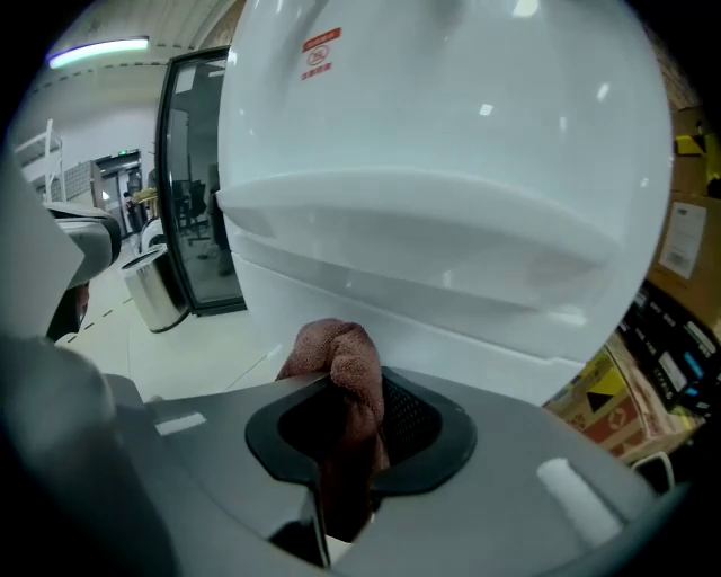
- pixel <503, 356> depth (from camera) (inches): 2.7
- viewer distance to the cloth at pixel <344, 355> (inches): 3.6
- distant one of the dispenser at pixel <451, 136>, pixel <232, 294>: pixel <232, 294>
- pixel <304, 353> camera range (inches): 3.9
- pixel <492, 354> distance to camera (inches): 2.8
